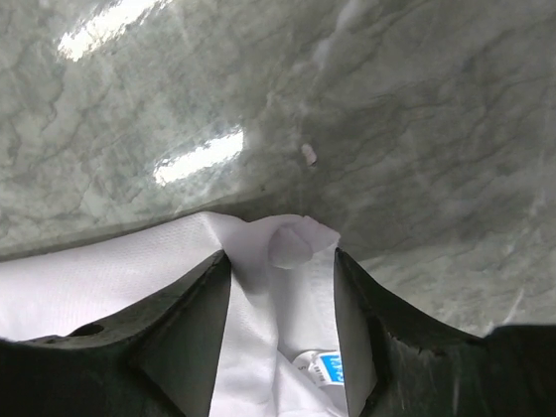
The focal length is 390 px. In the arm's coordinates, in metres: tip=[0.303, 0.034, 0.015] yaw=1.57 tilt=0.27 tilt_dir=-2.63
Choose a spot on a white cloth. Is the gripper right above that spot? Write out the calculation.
White cloth: pixel (268, 408)
Spot straight below the gripper: (281, 257)
Error right in the image: about -0.010 m
Error up in the image: about -0.107 m
Image right, in the arm's axes = (cos(yaw), sin(yaw)) = (cos(1.57), sin(1.57)) = (0.001, 1.000)
Image up, in the arm's axes = (-sin(yaw), cos(yaw)) = (-1.000, 0.001)
Move = error right * image right + error up * image up = -0.010 * (0.001, 1.000) + (-0.107) * (-1.000, 0.001) = (0.107, -0.010) m
Goal = tip + move = (0.303, 0.034) + (0.107, -0.010) = (0.410, 0.024) m
Distance to move = sqrt(0.107^2 + (-0.010)^2) = 0.107 m
Lined up (within 0.02 m)? 0.107 >= 0.02, so no
